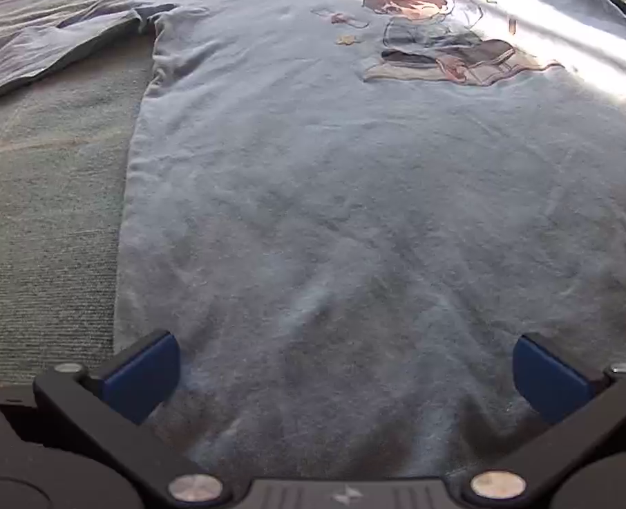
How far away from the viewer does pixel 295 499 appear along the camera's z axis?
0.201ft

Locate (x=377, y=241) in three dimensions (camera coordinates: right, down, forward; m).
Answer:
(0.023, -0.005, 0.187)

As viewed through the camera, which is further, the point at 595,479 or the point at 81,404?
the point at 81,404

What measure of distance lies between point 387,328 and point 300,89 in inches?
5.94

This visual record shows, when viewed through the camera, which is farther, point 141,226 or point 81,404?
point 141,226

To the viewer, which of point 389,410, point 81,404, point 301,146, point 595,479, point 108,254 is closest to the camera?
point 595,479

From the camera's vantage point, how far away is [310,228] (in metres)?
0.191

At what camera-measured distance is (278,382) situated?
15.3 cm

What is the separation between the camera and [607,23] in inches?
13.16

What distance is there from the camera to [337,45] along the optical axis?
304mm

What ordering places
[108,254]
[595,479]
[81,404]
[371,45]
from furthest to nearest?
1. [371,45]
2. [108,254]
3. [81,404]
4. [595,479]

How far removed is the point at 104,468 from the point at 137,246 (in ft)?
0.414

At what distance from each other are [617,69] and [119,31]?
345mm

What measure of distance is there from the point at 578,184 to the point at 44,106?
0.296 meters

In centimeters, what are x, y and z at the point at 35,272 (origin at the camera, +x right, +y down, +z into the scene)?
(-10.8, 0.9, 17.9)

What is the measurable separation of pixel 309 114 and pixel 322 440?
0.158 meters

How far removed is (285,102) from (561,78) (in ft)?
0.541

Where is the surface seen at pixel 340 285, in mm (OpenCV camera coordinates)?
(9, 10, 175)

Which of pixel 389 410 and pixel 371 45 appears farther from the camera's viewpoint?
pixel 371 45

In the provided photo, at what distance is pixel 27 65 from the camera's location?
31.9 centimetres

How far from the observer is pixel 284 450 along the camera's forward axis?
141 mm

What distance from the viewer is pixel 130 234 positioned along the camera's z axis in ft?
0.611

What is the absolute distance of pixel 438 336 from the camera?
0.533ft
